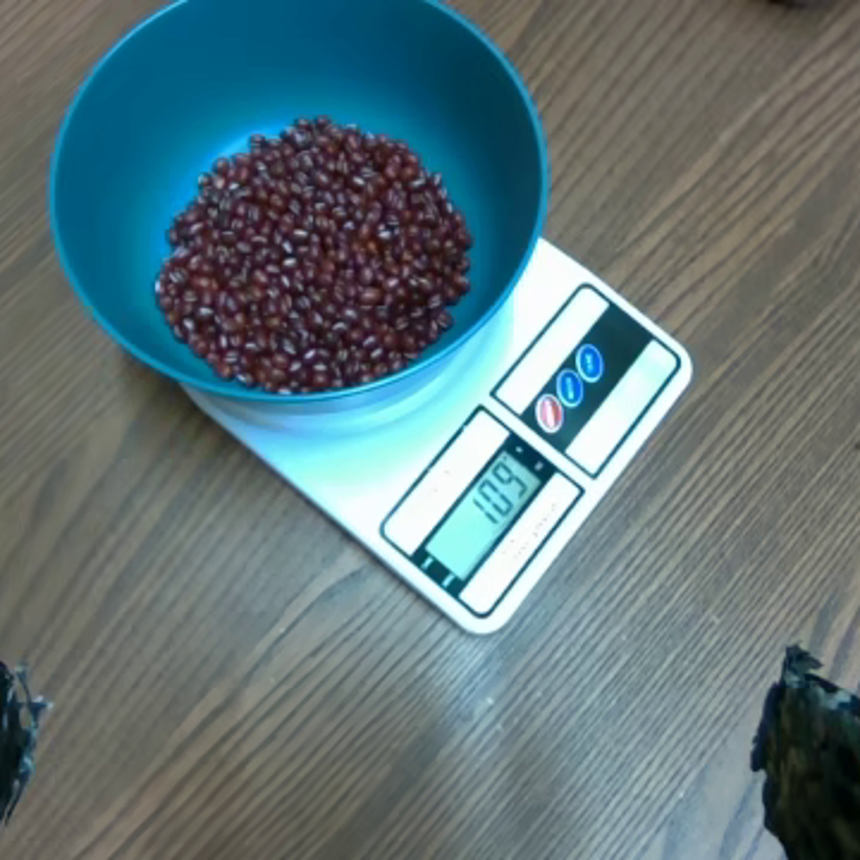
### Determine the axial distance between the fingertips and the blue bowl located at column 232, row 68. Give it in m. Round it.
~0.27 m.

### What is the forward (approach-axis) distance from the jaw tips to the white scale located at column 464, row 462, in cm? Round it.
~21 cm.

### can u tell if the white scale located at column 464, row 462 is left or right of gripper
Right.

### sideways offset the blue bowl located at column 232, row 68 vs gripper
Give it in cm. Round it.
7 cm to the left.

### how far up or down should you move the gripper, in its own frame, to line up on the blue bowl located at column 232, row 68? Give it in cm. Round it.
7 cm up.

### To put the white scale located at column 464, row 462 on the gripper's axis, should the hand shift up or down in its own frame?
Down.

